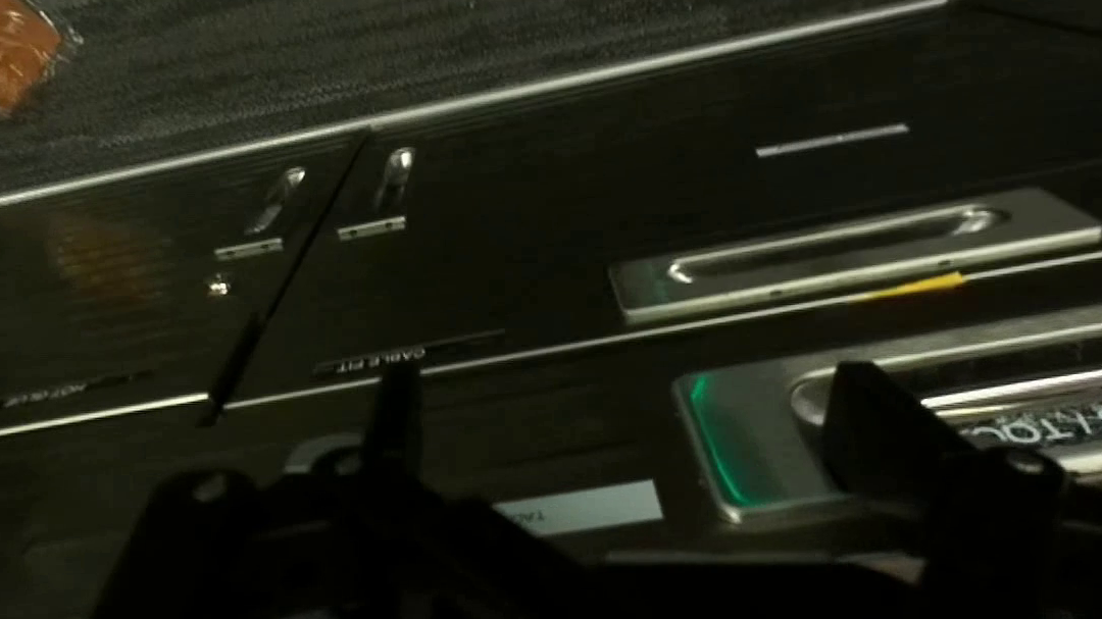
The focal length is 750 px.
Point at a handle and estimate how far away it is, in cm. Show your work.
Location: (855, 255)
Opposite edges: (617, 297), (1085, 212)
Size in the image = sqrt((1085 - 617)**2 + (297 - 212)**2) = 476 px
Real size ~ 18.9 cm
Depth = focal length * real size / size in the image = 750 * 18.9 / 476 = 29.8 cm
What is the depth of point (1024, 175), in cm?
34.6
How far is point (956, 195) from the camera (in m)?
0.342
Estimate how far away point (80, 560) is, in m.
0.247
